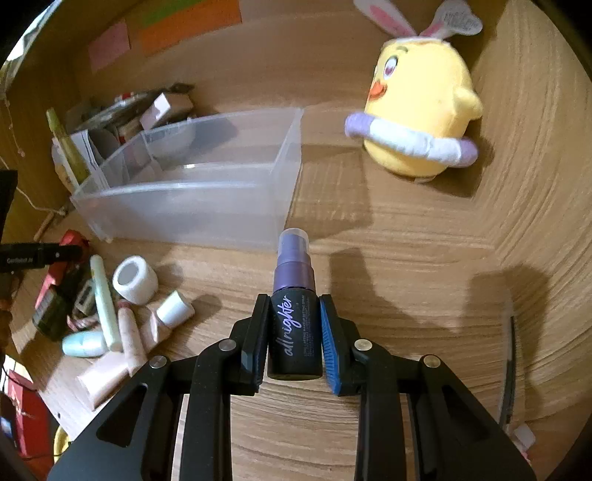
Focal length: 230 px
**Question:** Which is more close to camera, the spot at pixel (347, 427) or the spot at pixel (252, 176)?
**Answer:** spot at pixel (347, 427)

**Question:** How far does the camera sit from the spot at pixel (447, 332)? I need it in centimetres.
**Answer:** 12.6

**Question:** Work out how much farther the spot at pixel (411, 155) lies from the camera than the spot at pixel (166, 325) does. I need it in centimetres.
**Answer:** 3.4

**Question:** At what distance from the camera does the spot at pixel (293, 438) appear? I need it in centimetres.
**Answer:** 9.6

**Question:** What's the range from the camera to the spot at pixel (237, 113)? I need it in centimetres.
**Answer:** 23.7

